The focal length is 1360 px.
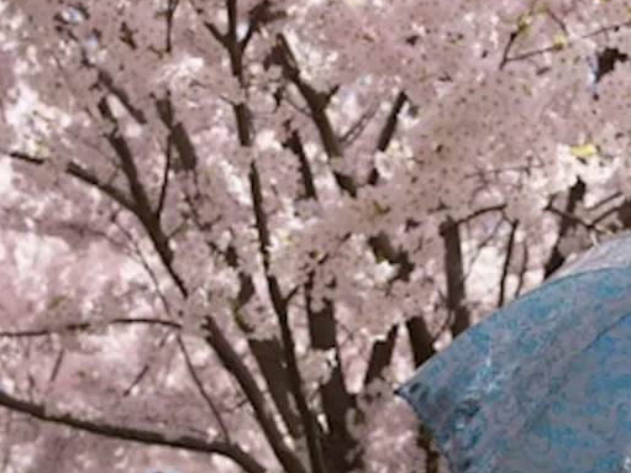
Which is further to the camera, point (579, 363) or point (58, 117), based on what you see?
point (58, 117)

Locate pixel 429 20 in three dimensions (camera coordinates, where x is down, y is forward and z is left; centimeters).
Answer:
(-92, 583, -48)

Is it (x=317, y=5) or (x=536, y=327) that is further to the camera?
(x=317, y=5)

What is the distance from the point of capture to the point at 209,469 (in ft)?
35.5

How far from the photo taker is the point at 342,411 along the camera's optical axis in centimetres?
652

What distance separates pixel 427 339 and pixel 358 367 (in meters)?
2.83

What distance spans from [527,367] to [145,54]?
3658 mm

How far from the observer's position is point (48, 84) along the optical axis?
6170mm

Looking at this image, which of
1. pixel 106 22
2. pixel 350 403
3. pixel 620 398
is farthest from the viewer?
pixel 350 403

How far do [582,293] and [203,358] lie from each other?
7.65 meters

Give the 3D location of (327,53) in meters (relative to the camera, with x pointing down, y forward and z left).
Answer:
(-0.88, 6.59, -0.06)

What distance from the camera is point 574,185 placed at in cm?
672

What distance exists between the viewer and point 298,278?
597 cm

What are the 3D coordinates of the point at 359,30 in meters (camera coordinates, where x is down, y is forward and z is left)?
(-0.92, 6.10, -0.20)

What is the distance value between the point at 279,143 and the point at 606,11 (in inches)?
70.9

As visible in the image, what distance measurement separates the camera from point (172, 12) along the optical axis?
588 centimetres

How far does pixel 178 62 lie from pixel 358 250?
1.10 m

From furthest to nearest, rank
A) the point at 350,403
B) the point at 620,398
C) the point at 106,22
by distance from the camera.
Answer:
the point at 350,403 → the point at 106,22 → the point at 620,398

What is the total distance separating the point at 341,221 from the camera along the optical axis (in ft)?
18.8

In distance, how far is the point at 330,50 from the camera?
6.40 meters

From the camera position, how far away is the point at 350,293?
244 inches

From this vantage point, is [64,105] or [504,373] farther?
[64,105]

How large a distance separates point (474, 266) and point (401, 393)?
6745 mm
